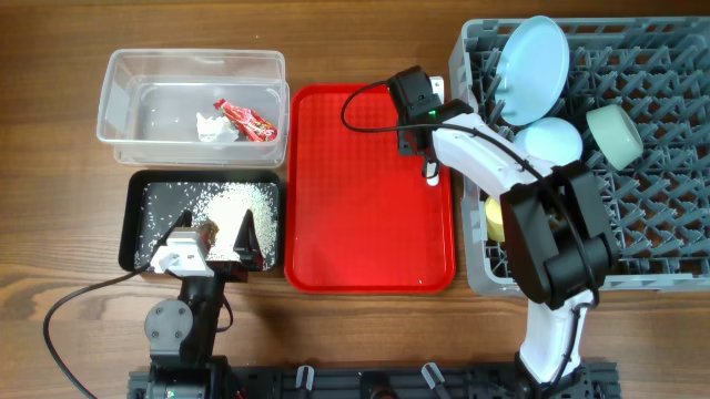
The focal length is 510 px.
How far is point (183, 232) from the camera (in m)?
0.759
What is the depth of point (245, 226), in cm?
71.7
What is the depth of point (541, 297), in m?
0.509
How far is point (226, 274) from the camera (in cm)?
69.6
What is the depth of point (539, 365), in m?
0.652
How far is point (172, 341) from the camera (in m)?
0.581
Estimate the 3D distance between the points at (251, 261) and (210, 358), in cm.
14.7
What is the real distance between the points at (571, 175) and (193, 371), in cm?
50.7
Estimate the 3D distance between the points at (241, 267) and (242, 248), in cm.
5.2
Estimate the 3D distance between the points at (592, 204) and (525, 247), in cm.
8.1
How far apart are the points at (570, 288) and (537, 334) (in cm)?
12.6
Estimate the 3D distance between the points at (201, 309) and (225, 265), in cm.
6.5
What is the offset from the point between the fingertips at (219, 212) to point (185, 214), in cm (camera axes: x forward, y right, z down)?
-0.1, -4.9, 0.3
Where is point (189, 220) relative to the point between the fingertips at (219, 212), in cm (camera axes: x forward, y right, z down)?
0.9, -4.8, 1.2
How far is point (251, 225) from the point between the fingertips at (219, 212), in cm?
5.5
